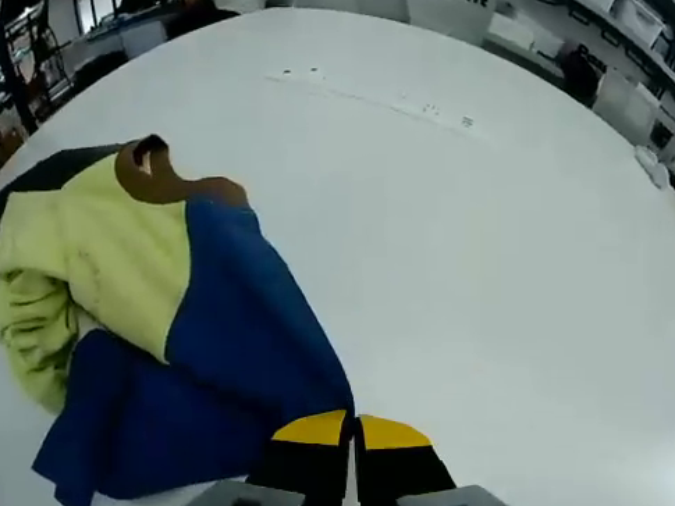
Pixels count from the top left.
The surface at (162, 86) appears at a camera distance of 12 in.
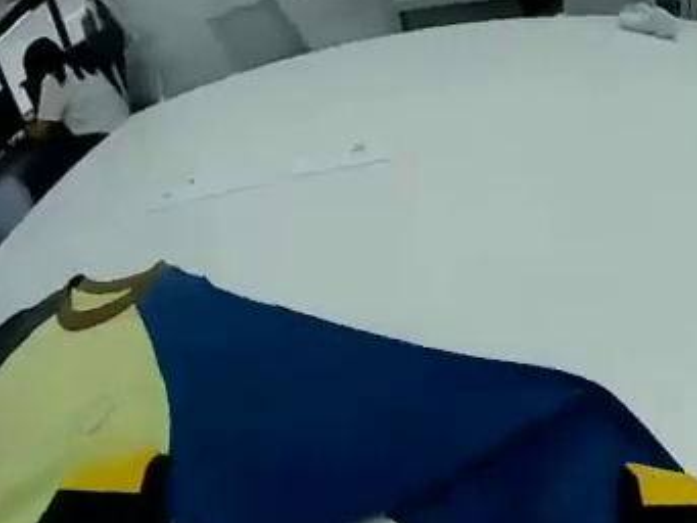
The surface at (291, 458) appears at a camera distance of 7 in.
